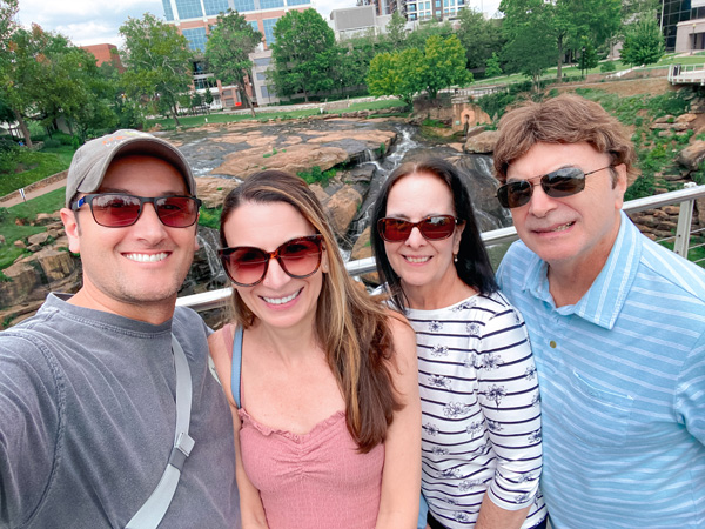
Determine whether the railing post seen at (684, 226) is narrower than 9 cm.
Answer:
Yes.
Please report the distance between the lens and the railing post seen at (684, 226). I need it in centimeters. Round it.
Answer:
Roughly 214 cm.
